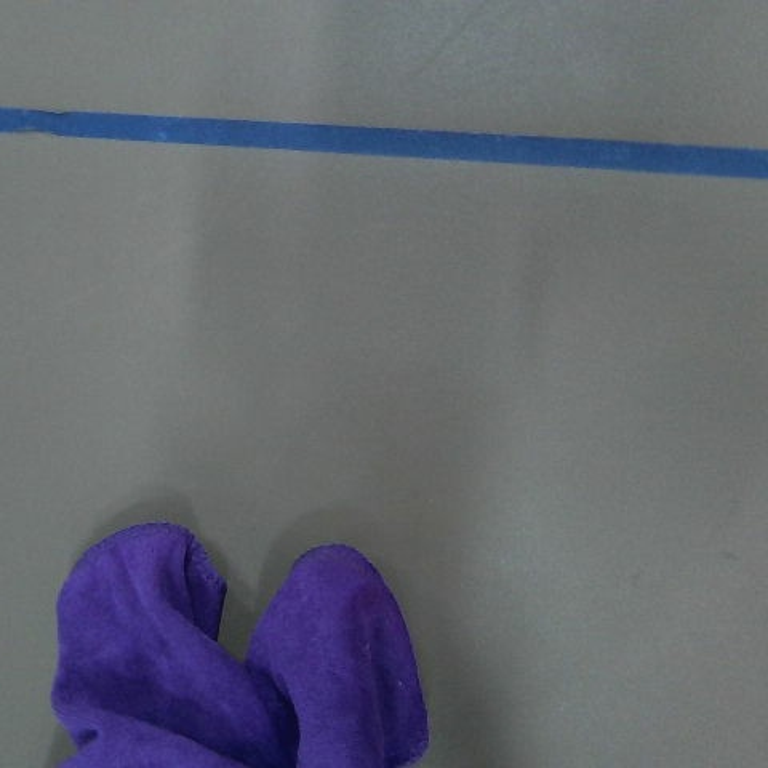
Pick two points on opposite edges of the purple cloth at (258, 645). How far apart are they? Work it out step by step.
Actual size ≈ 13.9 cm
Edges: (60, 645), (410, 645)
Apparent size = 410 - 60 = 350 px
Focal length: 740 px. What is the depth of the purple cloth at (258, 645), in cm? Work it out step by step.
Distance from the camera = focal length * actual size / apparent size = 740 * 13.9 / 350 = 29.4 cm
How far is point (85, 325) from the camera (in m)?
0.299
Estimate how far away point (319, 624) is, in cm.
25.8
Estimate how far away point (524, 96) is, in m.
0.263
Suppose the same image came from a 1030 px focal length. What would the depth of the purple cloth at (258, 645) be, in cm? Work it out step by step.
Distance from the camera = focal length * actual size / apparent size = 1030 * 13.9 / 350 = 40.9 cm
